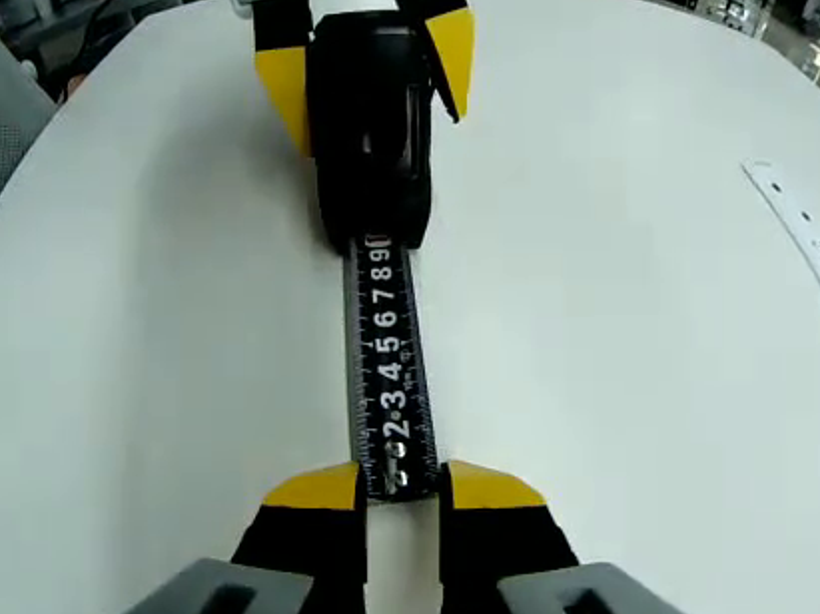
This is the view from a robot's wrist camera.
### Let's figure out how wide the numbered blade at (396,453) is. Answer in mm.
23 millimeters

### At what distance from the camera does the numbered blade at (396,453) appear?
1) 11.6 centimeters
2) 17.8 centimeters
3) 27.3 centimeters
1

